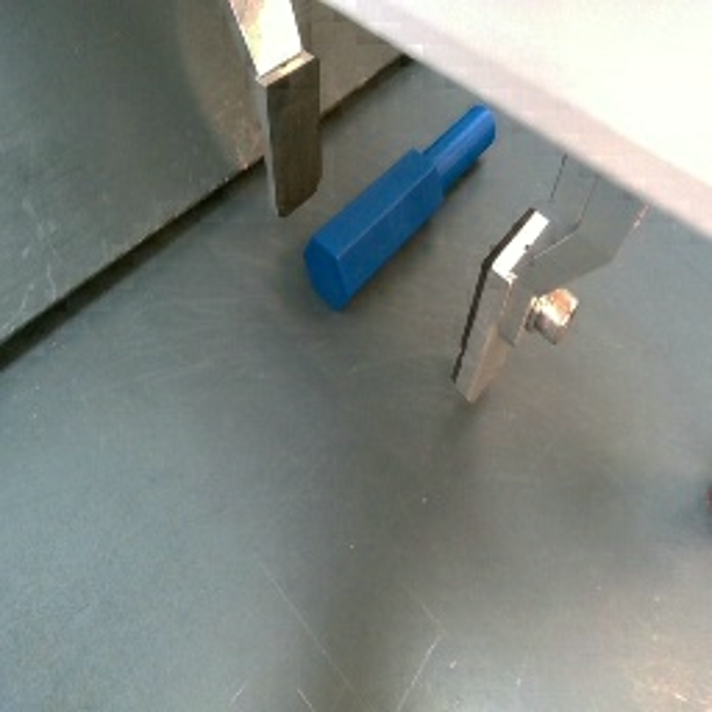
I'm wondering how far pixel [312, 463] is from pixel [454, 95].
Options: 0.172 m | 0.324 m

0.172 m

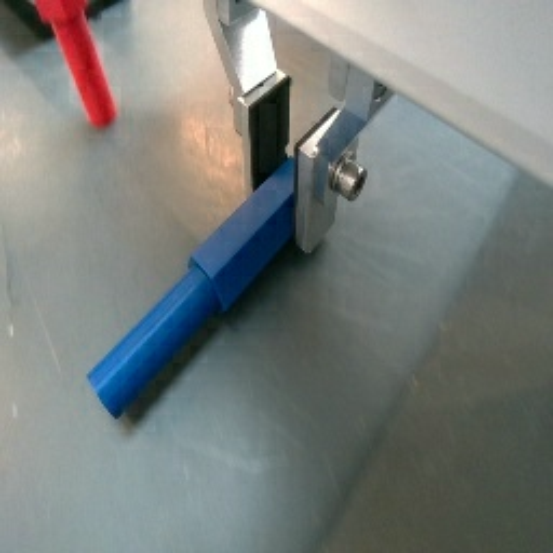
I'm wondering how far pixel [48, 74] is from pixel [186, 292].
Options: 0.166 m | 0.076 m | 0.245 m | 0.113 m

0.166 m

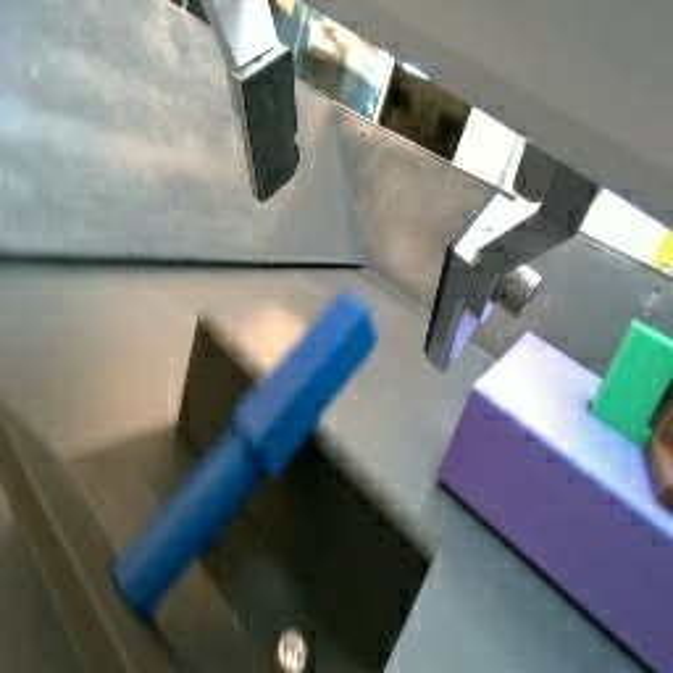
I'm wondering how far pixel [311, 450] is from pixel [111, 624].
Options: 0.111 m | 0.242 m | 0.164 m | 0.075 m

0.075 m

